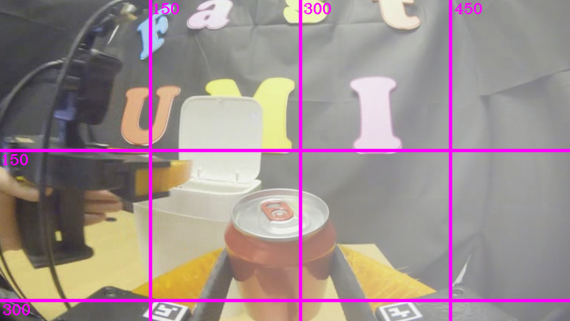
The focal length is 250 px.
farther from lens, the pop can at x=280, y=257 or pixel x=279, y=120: pixel x=279, y=120
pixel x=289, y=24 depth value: 0.837 m
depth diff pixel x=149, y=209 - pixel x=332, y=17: -0.478 m
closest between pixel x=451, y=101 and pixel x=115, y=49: pixel x=451, y=101
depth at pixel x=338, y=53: 0.801 m
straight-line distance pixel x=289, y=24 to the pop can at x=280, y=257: 0.995 m
